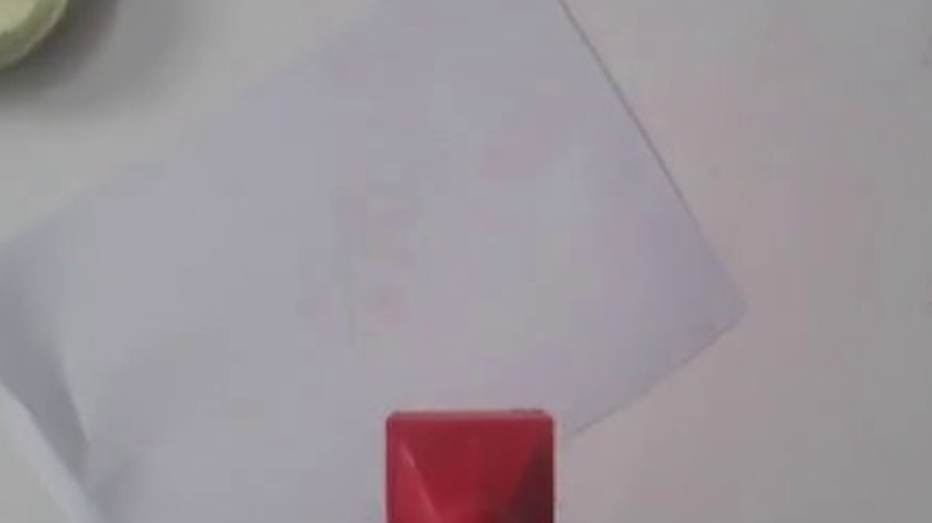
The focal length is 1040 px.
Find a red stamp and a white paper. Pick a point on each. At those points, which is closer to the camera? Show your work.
Red stamp: pixel (471, 481), depth ≈ 11.3 cm
White paper: pixel (346, 289), depth ≈ 24.2 cm
Comparison: 11.3 < 24.2
Closer: red stamp
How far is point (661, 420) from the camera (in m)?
0.247
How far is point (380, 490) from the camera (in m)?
0.242
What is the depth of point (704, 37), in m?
0.246
